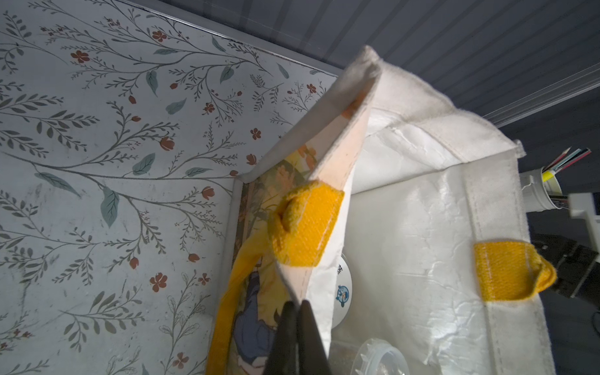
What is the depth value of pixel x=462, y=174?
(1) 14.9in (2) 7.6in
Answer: (2) 7.6in
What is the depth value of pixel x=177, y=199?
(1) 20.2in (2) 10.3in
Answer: (2) 10.3in
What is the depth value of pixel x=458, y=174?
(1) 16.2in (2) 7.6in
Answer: (2) 7.6in
